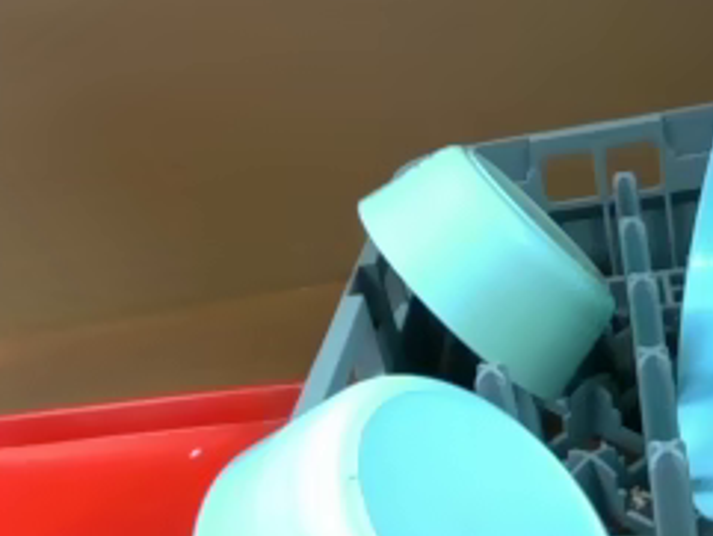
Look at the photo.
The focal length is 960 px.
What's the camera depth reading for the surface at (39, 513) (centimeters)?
47.2 centimeters
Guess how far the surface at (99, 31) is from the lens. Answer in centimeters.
60.7 centimeters
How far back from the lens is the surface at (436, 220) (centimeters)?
36.9 centimeters
